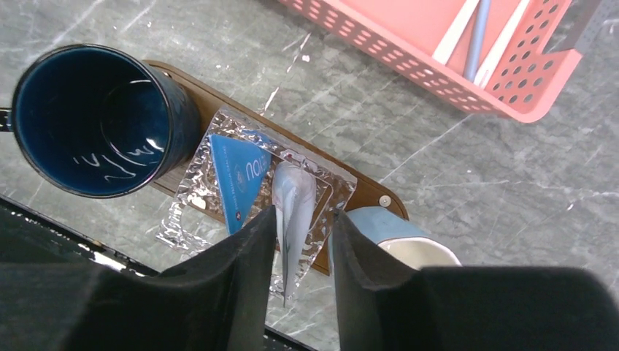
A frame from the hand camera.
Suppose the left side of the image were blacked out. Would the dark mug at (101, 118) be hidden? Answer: yes
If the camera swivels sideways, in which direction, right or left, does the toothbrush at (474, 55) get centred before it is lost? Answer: right
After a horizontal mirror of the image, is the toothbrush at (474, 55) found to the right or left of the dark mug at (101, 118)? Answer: left
